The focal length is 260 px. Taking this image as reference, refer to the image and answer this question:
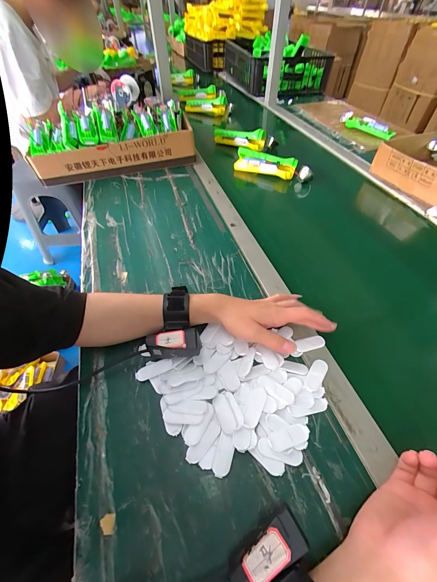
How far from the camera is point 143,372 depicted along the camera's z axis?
343 millimetres

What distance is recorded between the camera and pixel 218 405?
0.308 metres

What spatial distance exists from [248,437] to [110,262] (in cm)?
39.1

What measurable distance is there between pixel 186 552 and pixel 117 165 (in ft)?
2.562

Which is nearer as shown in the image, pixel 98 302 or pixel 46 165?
pixel 98 302

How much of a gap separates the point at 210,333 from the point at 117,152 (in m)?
0.570

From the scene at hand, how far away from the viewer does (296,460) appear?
0.267 meters

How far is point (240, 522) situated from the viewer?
242 millimetres

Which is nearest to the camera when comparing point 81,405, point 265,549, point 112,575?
point 265,549

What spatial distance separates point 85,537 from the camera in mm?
238

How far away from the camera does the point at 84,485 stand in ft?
0.873

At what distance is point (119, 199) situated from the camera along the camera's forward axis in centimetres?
64.4

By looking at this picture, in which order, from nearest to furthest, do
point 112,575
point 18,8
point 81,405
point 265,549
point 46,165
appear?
point 265,549 < point 112,575 < point 81,405 < point 46,165 < point 18,8

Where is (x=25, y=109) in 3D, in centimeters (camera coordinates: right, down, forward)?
(-72.4, -67.9, 100.3)

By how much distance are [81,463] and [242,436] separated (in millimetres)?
183

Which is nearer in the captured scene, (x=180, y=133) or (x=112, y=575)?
(x=112, y=575)

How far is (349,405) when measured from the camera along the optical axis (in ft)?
1.016

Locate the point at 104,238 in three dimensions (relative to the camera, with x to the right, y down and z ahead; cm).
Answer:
(-24.1, -10.9, 54.7)

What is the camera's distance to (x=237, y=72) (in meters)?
1.349

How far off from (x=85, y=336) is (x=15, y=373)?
3.086 ft

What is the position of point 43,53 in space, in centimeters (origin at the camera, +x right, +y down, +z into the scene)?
(-68.3, -92.3, 105.2)

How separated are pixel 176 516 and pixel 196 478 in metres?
0.036

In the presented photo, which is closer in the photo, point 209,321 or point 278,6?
point 209,321
